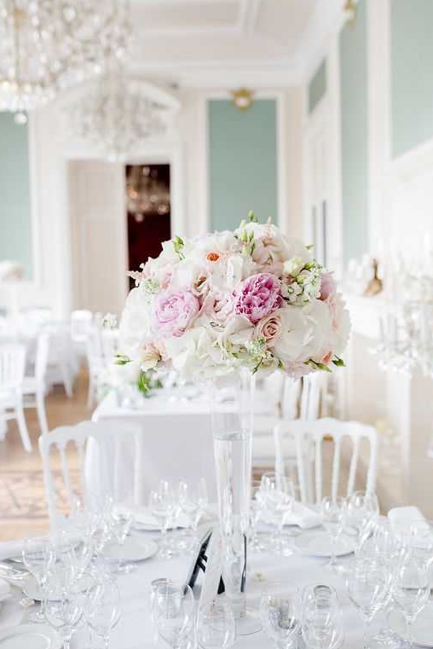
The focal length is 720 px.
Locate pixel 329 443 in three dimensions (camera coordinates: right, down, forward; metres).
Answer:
(0.97, 1.03, 6.20)

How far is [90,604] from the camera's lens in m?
1.48

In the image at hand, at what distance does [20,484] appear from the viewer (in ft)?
16.9

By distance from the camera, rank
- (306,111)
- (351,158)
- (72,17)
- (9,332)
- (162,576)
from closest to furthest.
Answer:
(162,576)
(72,17)
(351,158)
(9,332)
(306,111)

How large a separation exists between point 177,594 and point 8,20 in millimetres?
4357

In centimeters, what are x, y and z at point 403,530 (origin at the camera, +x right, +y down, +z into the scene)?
(53, 58, 202)

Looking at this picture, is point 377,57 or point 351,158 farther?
point 351,158

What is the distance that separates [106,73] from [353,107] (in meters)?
3.45

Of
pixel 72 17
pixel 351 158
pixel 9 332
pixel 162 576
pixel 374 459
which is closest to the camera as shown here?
pixel 162 576

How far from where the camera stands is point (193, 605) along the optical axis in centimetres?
136

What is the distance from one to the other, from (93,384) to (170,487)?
575 centimetres

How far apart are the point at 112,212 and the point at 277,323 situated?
10010 mm

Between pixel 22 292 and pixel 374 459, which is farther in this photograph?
pixel 22 292

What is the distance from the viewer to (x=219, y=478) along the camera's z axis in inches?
66.1

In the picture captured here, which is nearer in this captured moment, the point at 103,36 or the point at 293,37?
the point at 103,36

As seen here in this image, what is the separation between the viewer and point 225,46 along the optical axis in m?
8.92

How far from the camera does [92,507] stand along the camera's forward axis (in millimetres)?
2130

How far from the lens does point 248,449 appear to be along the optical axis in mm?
1671

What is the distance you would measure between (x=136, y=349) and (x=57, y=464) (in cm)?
423

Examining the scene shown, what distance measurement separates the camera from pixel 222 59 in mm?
9004

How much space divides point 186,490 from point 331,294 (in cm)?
88

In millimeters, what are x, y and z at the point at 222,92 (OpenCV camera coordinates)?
(83, -3012, 9341)

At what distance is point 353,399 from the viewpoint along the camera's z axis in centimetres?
585
